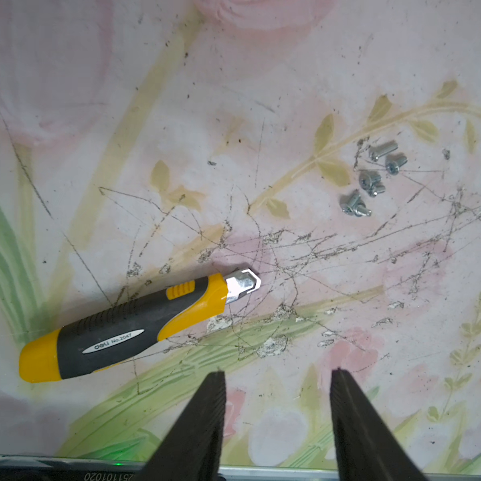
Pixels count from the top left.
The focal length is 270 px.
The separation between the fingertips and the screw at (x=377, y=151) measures 173 mm.
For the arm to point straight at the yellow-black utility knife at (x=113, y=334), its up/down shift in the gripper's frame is 45 mm down.
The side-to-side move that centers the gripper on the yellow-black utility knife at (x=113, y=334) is 107 mm to the left.
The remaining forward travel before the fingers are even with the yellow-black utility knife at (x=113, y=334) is 67 mm.
